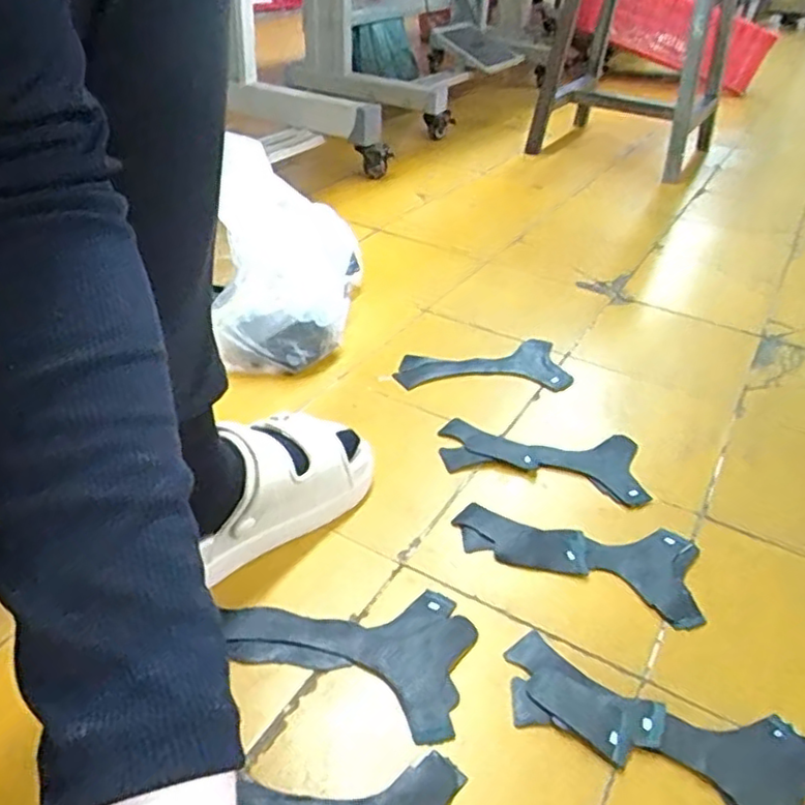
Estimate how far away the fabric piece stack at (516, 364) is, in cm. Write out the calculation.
Edges: (392, 376), (572, 379)
Real size ≈ 21.5 cm
Apparent size = √((572 − 392)² + (379 − 376)²) = 180 px
Focal length ≈ 700 px
Depth = focal length × real size ÷ apparent size = 700 × 21.5 ÷ 180 = 83.6 cm
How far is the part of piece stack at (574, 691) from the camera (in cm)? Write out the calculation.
Edges: (503, 655), (659, 745)
Real size ≈ 12.4 cm
Apparent size = √((659 − 503)² + (745 − 655)²) = 180 px
Depth = focal length × real size ÷ apparent size = 700 × 12.4 ÷ 180 = 48.2 cm
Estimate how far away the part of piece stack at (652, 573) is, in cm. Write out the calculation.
Edges: (585, 557), (698, 556)
Real size ≈ 9.4 cm
Apparent size = √((698 − 585)² + (557 − 556)²) = 113 px
Depth = focal length × real size ÷ apparent size = 700 × 9.4 ÷ 113 = 58.2 cm
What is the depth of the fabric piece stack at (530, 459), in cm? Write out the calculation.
Edges: (439, 453), (648, 495)
Real size ≈ 21.2 cm
Apparent size = √((648 − 439)² + (495 − 453)²) = 213 px
Depth = focal length × real size ÷ apparent size = 700 × 21.2 ÷ 213 = 69.7 cm
